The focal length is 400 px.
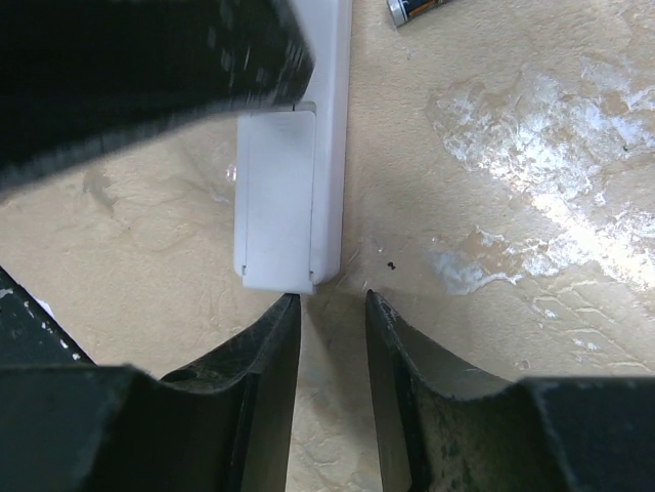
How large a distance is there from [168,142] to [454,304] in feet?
0.44

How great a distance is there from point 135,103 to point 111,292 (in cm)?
14.6

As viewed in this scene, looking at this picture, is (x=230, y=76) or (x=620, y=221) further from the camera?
(x=620, y=221)

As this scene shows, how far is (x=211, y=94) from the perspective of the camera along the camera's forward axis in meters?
0.08

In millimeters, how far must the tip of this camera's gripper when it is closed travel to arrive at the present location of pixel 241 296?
42

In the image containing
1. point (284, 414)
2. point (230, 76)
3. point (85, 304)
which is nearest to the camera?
point (230, 76)

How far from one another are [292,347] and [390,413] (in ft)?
0.16

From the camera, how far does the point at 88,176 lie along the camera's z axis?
18.5cm

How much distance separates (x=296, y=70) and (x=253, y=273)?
0.228 feet

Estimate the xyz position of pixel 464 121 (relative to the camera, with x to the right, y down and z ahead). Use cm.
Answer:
(4.5, -4.5, 13.9)

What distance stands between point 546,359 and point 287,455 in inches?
3.62

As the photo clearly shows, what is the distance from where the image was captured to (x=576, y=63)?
0.13 meters

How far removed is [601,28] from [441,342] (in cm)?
11.5

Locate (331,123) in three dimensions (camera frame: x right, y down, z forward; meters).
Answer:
(-0.001, -0.042, 0.132)

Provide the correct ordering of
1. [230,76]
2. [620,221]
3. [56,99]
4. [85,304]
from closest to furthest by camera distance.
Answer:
1. [56,99]
2. [230,76]
3. [620,221]
4. [85,304]

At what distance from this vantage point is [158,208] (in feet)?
0.58

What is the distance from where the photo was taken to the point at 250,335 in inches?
3.93

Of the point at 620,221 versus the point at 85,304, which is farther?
the point at 85,304

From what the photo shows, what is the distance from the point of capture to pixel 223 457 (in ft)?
0.19

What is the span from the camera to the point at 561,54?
0.426 ft

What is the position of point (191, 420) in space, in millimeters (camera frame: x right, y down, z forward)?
(-17, 20, 48)

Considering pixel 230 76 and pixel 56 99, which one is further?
pixel 230 76

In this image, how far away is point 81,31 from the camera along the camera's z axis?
5.6 cm

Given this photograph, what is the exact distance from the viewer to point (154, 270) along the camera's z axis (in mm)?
179

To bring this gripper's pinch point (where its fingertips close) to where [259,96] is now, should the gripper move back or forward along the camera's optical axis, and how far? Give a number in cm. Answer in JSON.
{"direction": "back", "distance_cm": 5.8}

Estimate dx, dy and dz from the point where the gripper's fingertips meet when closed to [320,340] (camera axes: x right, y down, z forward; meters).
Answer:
(-0.004, 0.017, 0.010)

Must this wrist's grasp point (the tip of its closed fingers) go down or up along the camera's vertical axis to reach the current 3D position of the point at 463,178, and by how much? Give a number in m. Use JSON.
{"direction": "up", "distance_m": 0.044}
